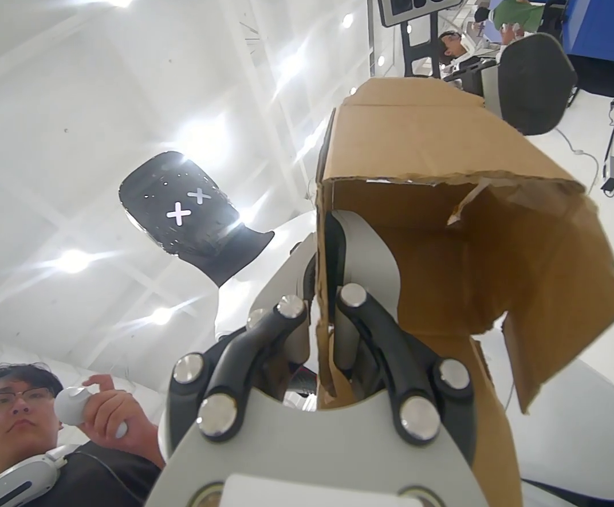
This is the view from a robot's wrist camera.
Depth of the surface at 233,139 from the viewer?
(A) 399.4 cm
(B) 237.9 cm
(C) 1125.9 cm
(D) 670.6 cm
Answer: A
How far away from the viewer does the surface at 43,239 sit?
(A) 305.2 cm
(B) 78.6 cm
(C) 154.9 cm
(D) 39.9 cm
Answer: A
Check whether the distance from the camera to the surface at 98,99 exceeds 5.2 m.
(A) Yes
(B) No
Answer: B
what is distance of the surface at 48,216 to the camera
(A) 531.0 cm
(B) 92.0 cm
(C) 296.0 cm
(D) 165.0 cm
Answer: C
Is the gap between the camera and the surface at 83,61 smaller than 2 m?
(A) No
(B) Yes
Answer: A
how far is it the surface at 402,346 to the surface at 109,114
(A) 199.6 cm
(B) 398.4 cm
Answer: B
